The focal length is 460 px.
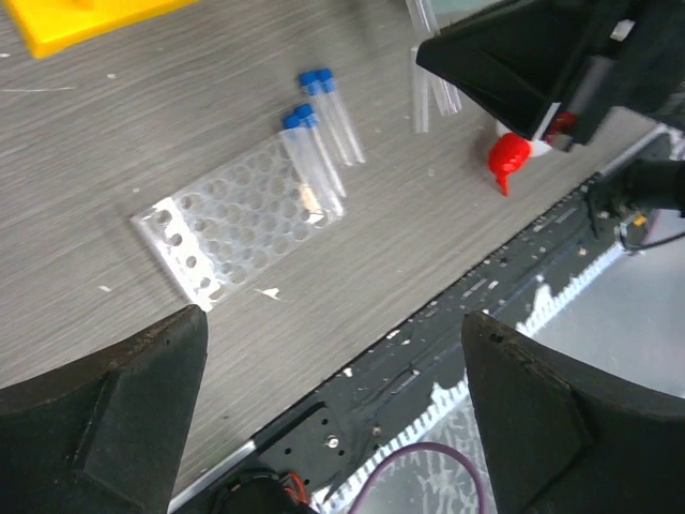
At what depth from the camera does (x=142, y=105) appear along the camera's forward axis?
0.30 m

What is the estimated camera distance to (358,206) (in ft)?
1.33

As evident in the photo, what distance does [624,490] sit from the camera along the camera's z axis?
0.07m

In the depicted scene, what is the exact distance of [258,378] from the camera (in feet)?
1.25

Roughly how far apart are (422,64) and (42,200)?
0.24 metres

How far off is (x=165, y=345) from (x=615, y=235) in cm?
65.5

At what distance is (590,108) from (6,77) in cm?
31.3

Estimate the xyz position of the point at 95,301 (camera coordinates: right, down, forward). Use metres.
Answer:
(-0.166, 0.030, 0.308)

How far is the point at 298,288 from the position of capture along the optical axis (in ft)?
1.27

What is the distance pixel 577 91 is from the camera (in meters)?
0.20

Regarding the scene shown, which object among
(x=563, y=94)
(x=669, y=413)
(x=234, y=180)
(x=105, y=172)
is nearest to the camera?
(x=669, y=413)

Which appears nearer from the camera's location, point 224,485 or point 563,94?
point 563,94

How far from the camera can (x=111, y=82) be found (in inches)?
11.56

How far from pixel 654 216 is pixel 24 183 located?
2.445ft

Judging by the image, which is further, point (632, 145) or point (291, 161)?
point (632, 145)

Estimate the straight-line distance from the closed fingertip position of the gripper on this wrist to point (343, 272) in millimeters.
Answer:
258

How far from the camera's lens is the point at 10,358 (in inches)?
11.29

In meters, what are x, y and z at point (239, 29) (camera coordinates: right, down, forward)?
(-0.074, -0.163, 0.330)

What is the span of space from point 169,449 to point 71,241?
0.751 ft

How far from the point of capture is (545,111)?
0.722ft

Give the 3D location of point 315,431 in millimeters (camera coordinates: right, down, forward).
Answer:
(-24, 154, 407)

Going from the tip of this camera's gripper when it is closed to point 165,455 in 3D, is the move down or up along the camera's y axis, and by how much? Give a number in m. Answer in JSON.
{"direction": "down", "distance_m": 0.030}

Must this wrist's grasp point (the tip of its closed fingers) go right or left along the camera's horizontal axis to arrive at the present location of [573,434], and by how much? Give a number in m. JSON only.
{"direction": "right", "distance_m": 0.043}

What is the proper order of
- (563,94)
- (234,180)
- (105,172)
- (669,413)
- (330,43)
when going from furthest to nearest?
(330,43), (234,180), (105,172), (563,94), (669,413)

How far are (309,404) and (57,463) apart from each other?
0.35 m

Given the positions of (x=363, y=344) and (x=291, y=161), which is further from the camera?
(x=363, y=344)

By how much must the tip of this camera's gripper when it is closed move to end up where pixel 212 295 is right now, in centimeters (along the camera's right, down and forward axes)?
(-9.4, 1.0, 19.6)
